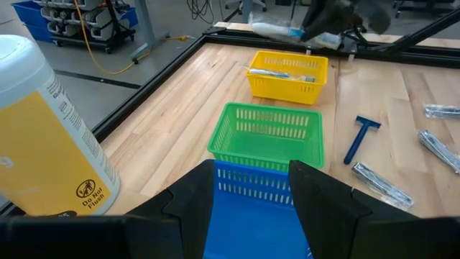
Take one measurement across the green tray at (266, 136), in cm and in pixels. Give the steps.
Real size: about 15.2 cm
Edge pixels: (213, 132), (323, 143)
Apparent size = sqrt((323 - 213)^2 + (143 - 132)^2) = 111 px
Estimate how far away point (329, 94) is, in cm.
49.0
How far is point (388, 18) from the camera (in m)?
0.32
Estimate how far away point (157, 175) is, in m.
0.36
